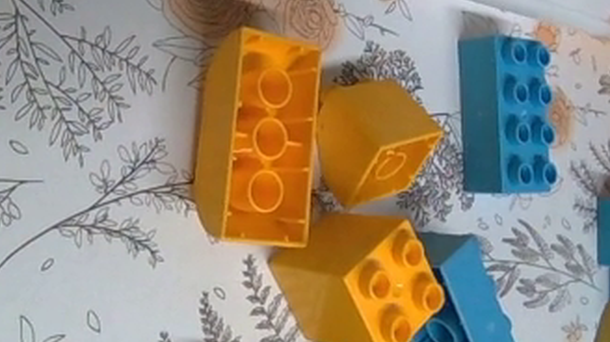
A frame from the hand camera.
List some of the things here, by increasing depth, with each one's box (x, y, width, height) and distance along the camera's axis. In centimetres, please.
- yellow toy brick: [193, 28, 127, 219], 22.4 cm
- yellow toy brick: [316, 80, 127, 128], 23.5 cm
- blue toy brick: [458, 35, 100, 158], 28.4 cm

